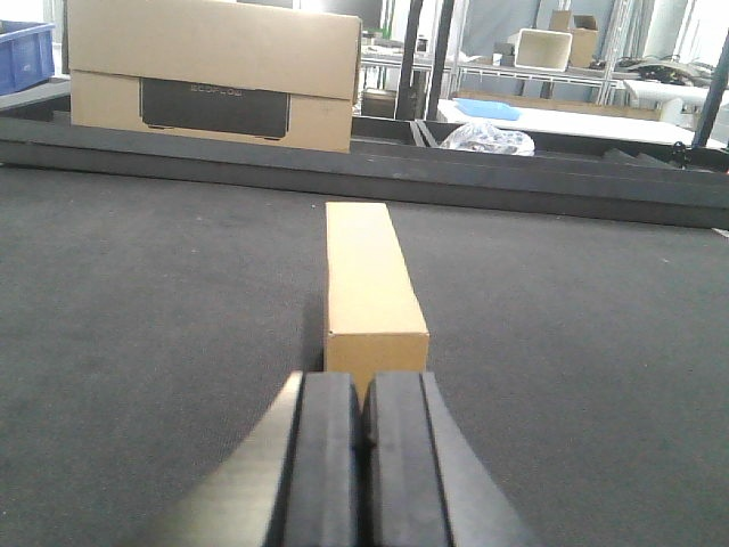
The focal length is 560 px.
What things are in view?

Gripper fingers, tan block, dark surface, cardboard boxes, blue crate, clear plastic bag, metal shelving.

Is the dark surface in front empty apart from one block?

Yes, only one block.

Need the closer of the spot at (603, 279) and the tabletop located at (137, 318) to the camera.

the tabletop located at (137, 318)

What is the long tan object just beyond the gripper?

A rectangular block.

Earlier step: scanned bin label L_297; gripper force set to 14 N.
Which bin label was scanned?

The scanned bin label was L_297.

